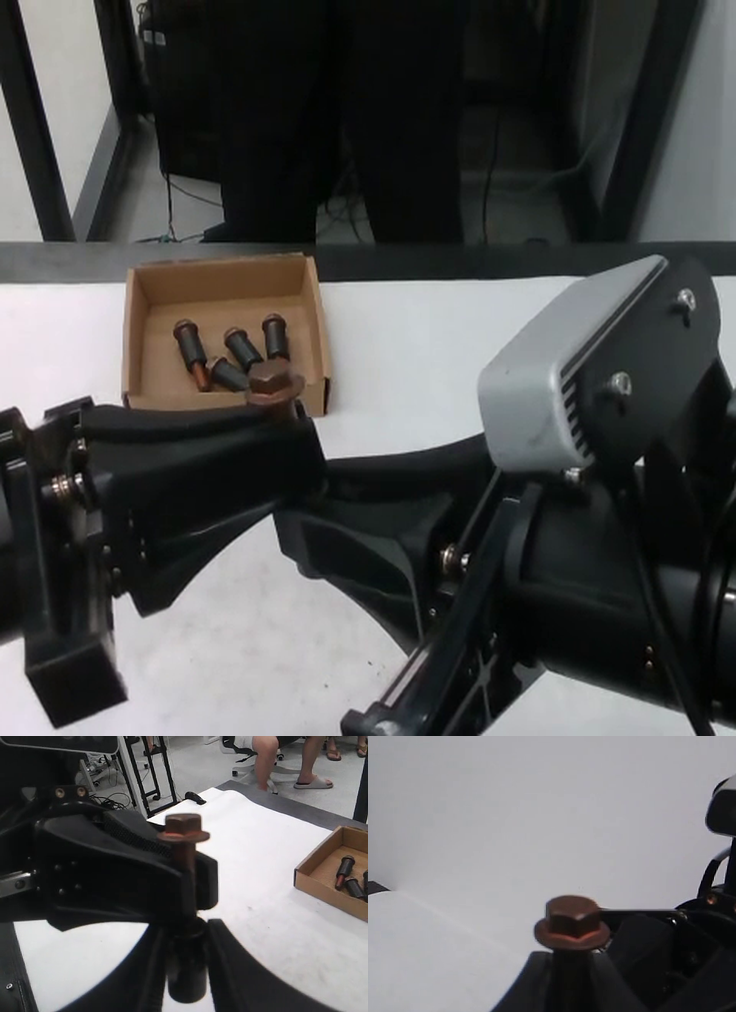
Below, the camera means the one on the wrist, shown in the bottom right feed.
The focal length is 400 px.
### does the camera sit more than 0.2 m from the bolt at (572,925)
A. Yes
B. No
B.

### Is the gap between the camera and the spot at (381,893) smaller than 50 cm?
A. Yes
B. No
B.

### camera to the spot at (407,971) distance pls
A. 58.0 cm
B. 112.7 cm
A.

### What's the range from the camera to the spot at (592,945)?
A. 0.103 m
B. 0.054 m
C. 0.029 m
A.

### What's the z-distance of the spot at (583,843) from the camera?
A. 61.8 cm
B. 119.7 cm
A.

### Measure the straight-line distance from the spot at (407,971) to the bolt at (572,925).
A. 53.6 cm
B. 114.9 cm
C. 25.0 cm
A.

